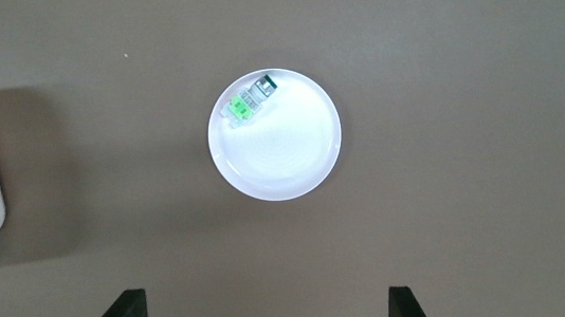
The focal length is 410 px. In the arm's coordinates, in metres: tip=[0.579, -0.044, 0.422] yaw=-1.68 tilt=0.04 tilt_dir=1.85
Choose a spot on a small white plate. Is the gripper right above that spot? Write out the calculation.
Small white plate: at (275, 157)
Spot straight below the gripper: (295, 149)
Offset right in the image ≈ -0.028 m
Offset up in the image ≈ -0.011 m
Image right, in the arm's axes = (cos(yaw), sin(yaw)) = (cos(-1.68), sin(-1.68)) = (-0.109, -0.994)
Image up, in the arm's axes = (-sin(yaw), cos(yaw)) = (0.994, -0.109)
Move = offset right · image right + offset up · image up = -0.028 · (-0.109, -0.994) + (-0.011) · (0.994, -0.109) = (-0.008, 0.029) m
Target = tip + move = (0.579, -0.044) + (-0.008, 0.029) = (0.571, -0.015) m
Length of the move = √((-0.008)² + 0.029²) = 0.030 m
Lined up (within 0.02 m)? 0.030 ≥ 0.02, so no
